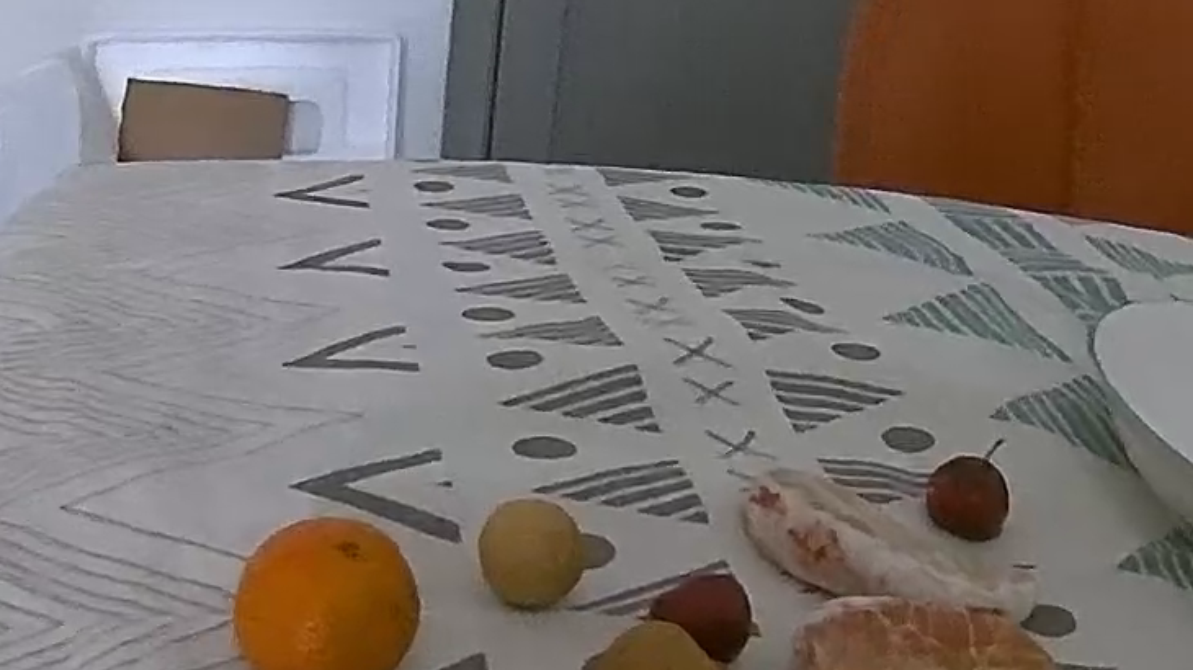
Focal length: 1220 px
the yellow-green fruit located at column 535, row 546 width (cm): 2.5
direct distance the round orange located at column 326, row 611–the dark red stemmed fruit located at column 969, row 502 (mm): 198
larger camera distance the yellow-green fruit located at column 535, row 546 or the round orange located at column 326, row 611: yellow-green fruit
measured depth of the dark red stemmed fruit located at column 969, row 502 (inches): 13.8
